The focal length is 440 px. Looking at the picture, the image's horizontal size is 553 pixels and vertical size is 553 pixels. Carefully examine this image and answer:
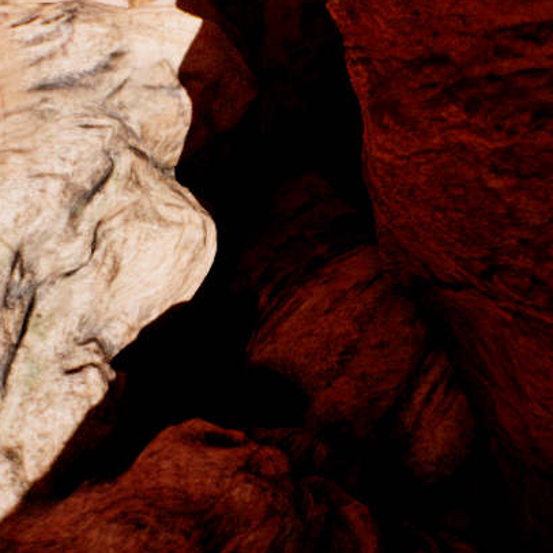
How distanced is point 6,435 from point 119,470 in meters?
2.13

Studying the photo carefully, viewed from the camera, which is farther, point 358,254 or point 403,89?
point 358,254

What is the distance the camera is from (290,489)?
7.11 meters

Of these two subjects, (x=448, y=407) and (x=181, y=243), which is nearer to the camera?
(x=181, y=243)

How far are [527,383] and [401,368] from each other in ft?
17.2

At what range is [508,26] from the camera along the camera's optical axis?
14.6ft

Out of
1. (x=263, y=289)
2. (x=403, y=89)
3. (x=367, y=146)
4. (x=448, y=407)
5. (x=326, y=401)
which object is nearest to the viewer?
(x=403, y=89)

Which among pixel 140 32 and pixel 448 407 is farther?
pixel 448 407

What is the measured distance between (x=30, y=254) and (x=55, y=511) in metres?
3.73

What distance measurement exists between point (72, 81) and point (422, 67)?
6230 mm

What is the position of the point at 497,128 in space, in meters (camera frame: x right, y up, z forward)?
(2.54, 1.73, 5.06)

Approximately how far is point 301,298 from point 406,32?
814cm

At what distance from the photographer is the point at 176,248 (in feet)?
30.4

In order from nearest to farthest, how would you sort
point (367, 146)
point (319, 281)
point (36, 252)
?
point (36, 252), point (367, 146), point (319, 281)

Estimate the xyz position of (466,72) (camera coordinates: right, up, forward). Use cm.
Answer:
(228, 247, 518)

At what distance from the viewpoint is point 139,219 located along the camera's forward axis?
28.5ft

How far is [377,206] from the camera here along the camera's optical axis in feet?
25.8

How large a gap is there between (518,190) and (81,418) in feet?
23.6

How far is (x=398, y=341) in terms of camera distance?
1165cm

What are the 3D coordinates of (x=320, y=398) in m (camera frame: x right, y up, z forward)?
(1.12, -3.14, 12.03)

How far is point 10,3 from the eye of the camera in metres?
9.79

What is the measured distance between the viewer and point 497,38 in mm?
4649

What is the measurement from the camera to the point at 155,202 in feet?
29.6
